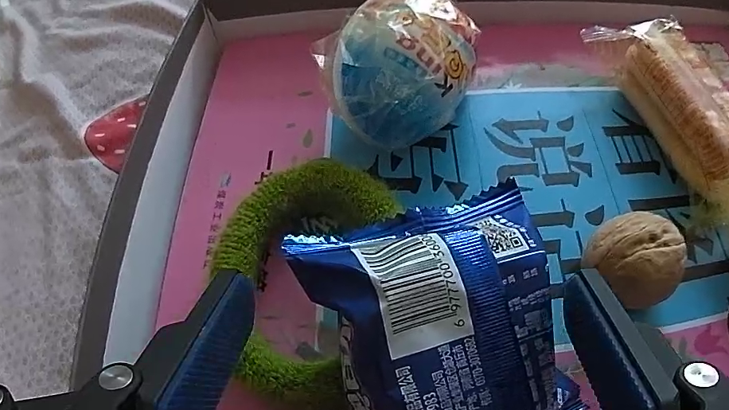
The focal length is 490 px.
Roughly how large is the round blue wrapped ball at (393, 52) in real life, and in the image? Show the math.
True size ≈ 5.4 cm
Edges: (357, 8), (449, 122)
Size in pixels = √((449 − 357)² + (122 − 8)²) = 146 px
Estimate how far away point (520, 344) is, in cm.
11.5
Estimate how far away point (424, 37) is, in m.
0.167
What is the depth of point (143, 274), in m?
0.150
